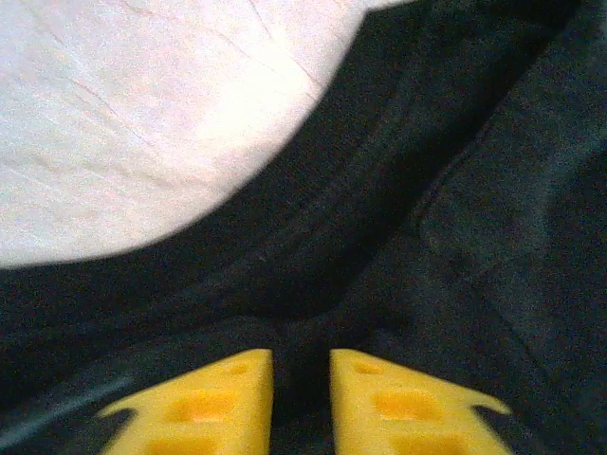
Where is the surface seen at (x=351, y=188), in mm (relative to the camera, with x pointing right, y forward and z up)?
(18, 123, 13)

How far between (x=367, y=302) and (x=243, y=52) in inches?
3.51

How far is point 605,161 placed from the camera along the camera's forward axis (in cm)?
13.6

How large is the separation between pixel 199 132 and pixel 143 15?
0.126 ft

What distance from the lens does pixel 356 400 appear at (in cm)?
6.8

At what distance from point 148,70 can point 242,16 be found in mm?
34

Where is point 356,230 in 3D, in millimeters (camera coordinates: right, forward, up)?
(19, 125, -1)

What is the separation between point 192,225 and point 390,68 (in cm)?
8.3

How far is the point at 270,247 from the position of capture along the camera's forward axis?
122 millimetres

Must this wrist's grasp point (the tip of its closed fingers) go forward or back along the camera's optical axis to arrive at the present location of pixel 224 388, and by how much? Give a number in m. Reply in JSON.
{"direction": "back", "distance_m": 0.022}

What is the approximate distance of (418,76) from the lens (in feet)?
0.402

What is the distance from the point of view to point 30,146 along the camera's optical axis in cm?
11.6

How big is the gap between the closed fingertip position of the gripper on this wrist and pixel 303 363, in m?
0.023

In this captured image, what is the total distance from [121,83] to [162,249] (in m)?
0.054

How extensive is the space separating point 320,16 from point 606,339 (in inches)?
5.74

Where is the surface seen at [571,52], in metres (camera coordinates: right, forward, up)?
(0.094, 0.127, 0.061)

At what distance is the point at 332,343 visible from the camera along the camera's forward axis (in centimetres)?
11.6

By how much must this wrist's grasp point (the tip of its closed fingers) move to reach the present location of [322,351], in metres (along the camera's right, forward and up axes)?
(0.007, 0.023, -0.003)

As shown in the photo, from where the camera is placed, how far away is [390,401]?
0.071 m

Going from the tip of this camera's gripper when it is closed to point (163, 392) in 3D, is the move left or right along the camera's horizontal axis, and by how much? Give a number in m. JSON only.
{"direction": "left", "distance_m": 0.026}

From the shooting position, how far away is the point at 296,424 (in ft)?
0.362

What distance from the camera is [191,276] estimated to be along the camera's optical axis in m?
0.121
